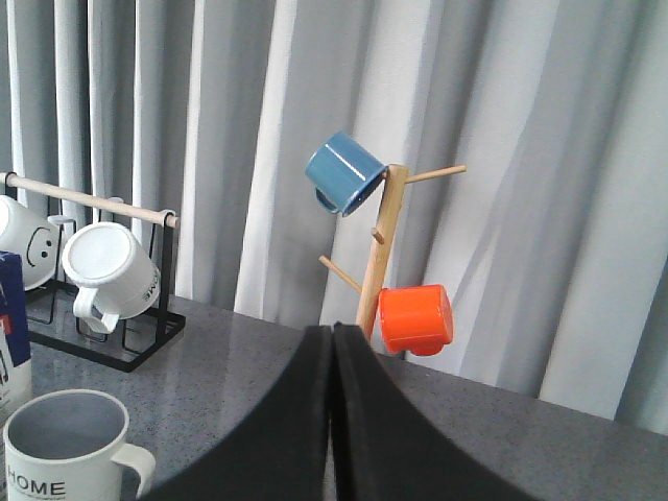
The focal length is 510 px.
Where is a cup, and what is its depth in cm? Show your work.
Location: (115, 276)
Edge pixels: (77, 233), (132, 316)
Apparent size = √((132 - 77)² + (316 - 233)²) = 100 px
Physical size ≈ 11.4 cm
Depth = focal length · physical size / apparent size = 510 · 11.4 / 100 = 58.1 cm
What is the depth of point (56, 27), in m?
0.726
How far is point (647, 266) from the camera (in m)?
0.598
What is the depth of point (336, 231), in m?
0.737
